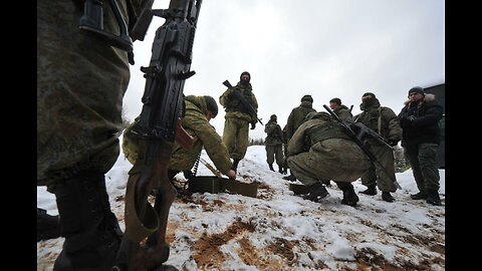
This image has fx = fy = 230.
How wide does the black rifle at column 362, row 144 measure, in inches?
roughly 7.9 inches
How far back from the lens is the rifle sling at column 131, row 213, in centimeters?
It's 76.9 centimeters away.
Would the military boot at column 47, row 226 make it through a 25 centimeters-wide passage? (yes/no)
yes
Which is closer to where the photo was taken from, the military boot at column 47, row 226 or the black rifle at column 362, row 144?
The military boot is in front.
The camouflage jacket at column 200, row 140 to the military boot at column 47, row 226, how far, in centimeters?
Best guess: 99.5 centimeters.
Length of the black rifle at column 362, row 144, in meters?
Roughly 1.042 meters at its longest.
